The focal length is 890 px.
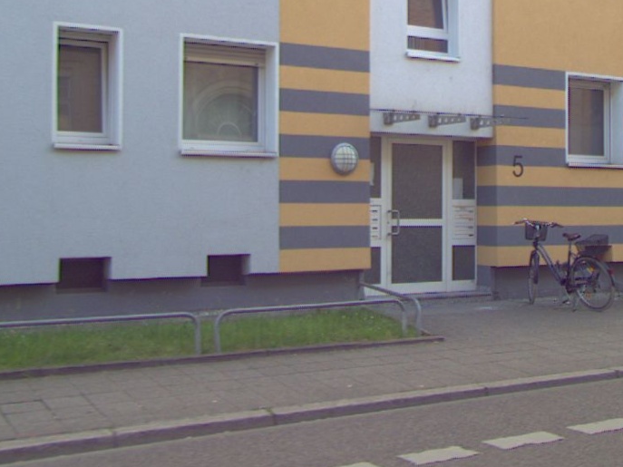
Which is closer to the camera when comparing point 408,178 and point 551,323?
point 551,323

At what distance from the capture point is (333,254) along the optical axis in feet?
37.7

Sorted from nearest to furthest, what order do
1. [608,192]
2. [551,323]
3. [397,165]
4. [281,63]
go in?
[551,323] → [281,63] → [397,165] → [608,192]

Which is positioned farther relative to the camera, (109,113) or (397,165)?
(397,165)

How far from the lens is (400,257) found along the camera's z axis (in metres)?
12.5

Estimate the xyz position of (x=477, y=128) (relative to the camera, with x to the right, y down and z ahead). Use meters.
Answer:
(2.38, -1.45, 12.58)

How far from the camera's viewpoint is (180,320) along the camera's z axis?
971 centimetres

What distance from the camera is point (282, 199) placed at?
36.6 feet

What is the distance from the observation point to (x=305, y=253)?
11.3 m

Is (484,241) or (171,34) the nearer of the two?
(171,34)

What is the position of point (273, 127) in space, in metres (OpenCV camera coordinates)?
(-0.46, -1.27, 11.12)

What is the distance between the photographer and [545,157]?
1306 cm

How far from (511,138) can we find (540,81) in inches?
40.4

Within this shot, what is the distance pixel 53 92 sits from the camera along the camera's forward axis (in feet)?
33.8

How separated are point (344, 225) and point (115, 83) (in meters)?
3.35

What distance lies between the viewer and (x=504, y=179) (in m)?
12.7

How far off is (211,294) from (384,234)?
2.70 metres

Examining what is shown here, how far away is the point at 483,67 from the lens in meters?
12.6

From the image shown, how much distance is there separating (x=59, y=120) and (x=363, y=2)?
4133 mm

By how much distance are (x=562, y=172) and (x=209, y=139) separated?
5.49 meters

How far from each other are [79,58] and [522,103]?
20.5 ft

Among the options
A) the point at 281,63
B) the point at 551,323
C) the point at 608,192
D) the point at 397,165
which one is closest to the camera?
the point at 551,323

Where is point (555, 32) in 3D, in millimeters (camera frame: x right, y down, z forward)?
(3694, -2918, 13112)
